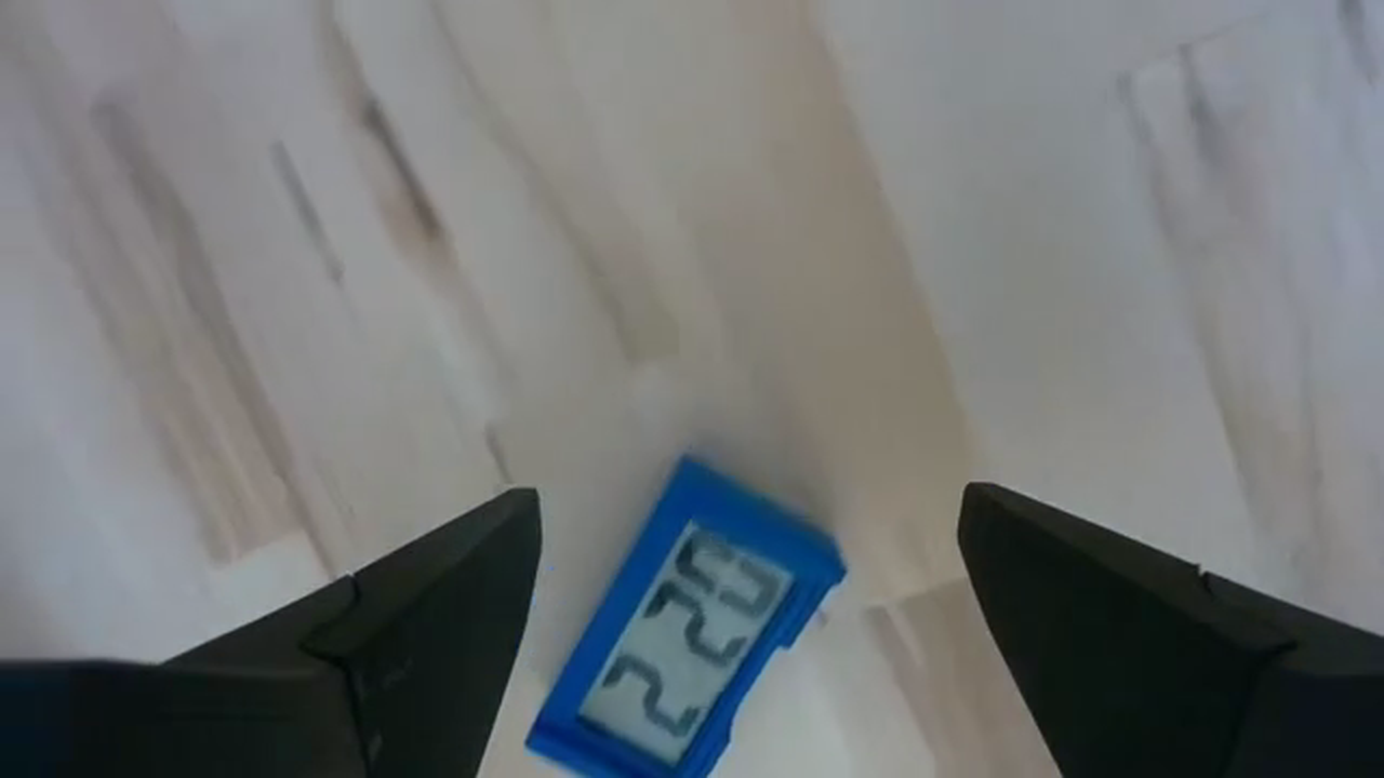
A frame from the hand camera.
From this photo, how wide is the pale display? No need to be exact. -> Somewhere near 22mm.
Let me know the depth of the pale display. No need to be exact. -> I'd estimate 132mm.
